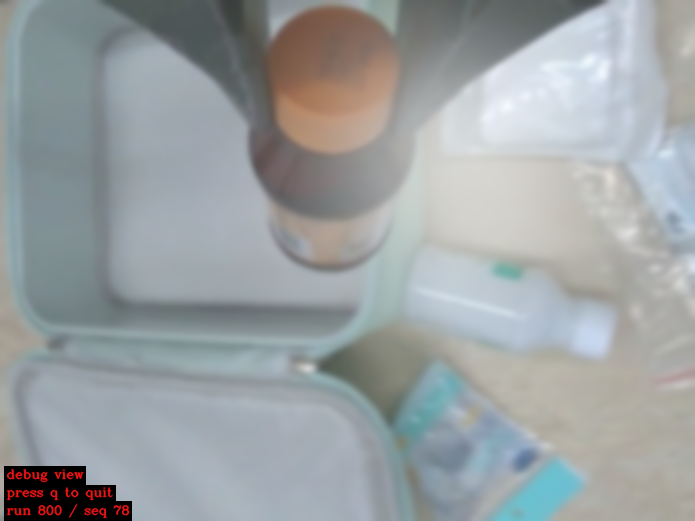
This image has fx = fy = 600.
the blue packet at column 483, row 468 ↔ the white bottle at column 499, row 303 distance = 10.2 centimetres
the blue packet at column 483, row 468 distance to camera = 34.0 centimetres
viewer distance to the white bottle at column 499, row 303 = 29.8 centimetres
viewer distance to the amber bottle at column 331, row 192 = 14.8 centimetres
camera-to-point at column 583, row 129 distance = 30.8 centimetres
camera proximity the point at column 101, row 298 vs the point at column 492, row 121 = the point at column 492, row 121
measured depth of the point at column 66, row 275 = 40.3 centimetres
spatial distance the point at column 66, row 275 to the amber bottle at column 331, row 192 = 32.0 centimetres
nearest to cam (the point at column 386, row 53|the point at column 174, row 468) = the point at column 386, row 53
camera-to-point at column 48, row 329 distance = 36.3 centimetres
